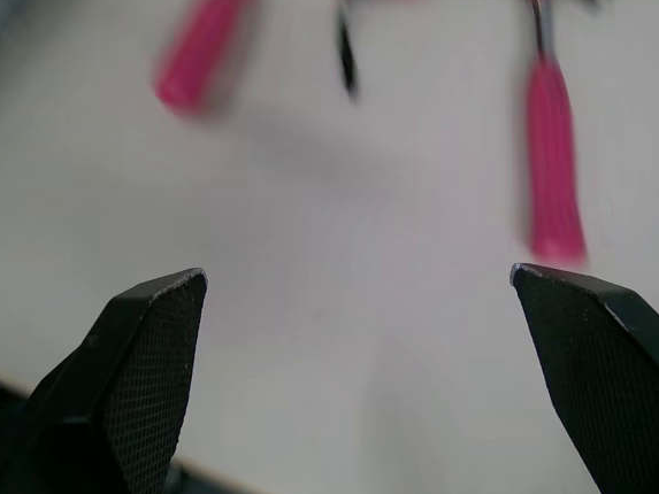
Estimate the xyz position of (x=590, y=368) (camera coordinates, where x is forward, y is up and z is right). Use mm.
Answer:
(73, -20, 42)

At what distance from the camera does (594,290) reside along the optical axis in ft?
0.24

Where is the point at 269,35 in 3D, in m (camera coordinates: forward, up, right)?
(0.227, 0.108, -0.030)

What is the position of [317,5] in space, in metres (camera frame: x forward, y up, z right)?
(0.235, 0.128, -0.006)

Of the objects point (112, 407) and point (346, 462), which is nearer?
point (112, 407)

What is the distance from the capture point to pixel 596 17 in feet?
0.80

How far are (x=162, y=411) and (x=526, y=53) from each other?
245 mm

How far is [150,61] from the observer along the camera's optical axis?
21.8cm

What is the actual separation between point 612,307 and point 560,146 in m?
0.15

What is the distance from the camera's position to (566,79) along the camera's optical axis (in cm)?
23.0

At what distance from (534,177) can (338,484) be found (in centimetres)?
15.2

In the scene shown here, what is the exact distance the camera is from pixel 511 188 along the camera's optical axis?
8.33 inches

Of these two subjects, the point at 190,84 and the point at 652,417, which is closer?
the point at 652,417

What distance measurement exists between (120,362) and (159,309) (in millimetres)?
15

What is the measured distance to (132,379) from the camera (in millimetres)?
63

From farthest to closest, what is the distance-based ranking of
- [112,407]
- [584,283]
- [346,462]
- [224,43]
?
[224,43] > [346,462] > [584,283] > [112,407]

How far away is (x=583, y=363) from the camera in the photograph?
2.95 inches

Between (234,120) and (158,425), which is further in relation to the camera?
(234,120)

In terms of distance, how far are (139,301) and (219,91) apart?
0.552 feet

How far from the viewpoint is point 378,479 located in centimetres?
16.7

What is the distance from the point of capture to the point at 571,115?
0.21 m

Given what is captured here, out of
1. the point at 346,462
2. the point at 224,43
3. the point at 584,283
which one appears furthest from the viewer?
the point at 224,43

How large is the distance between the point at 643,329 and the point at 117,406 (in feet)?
0.24
